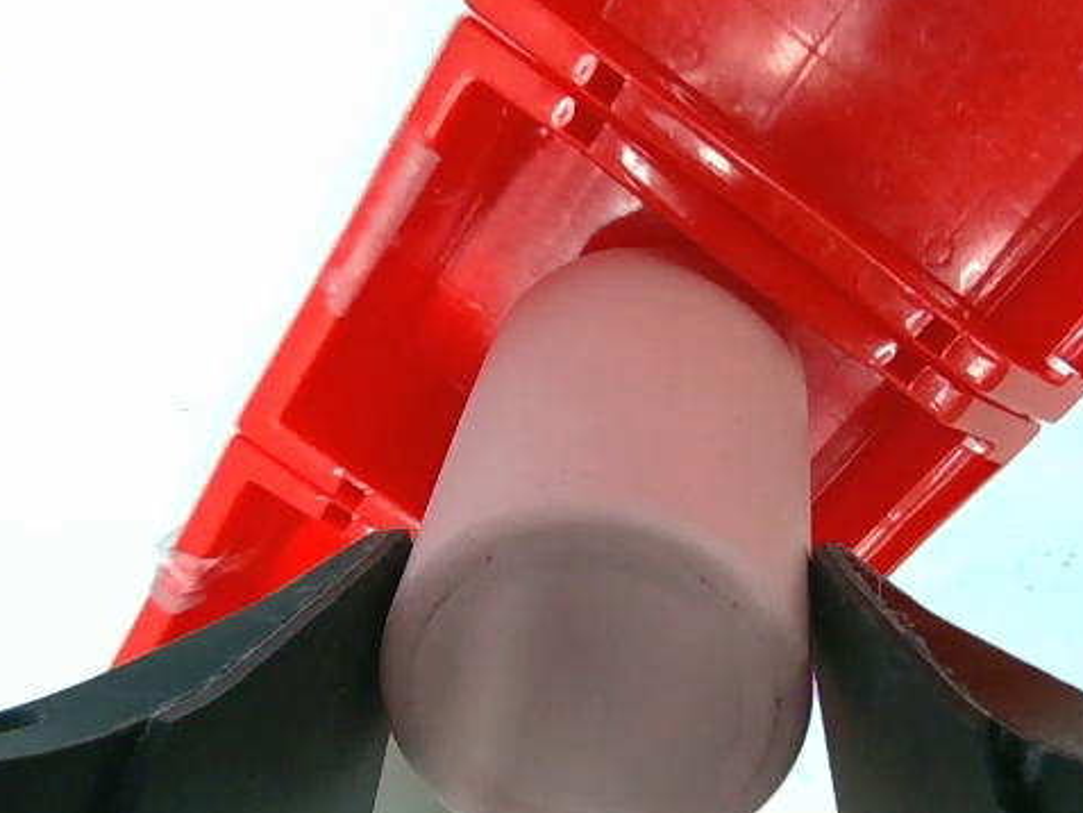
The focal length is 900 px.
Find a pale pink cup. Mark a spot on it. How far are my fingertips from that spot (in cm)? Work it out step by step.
Where the fingertips would meet: at (607, 560), depth ≈ 14.9 cm
Pale pink cup: at (598, 403), depth ≈ 14.0 cm
Ahead = object depth − fingertip depth = 14.0 − 14.9 = -0.9 cm
Right of the fingertips ≈ -0.1 cm
Down from the fingertips ≈ -2.6 cm
Straight-line distance = √(ahead² + right² + down²) = √((-0.9)² + (-0.1)² + (-2.6)²) = 2.8 cm
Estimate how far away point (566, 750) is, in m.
0.127
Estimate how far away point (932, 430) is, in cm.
25.3
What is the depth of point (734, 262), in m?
0.199
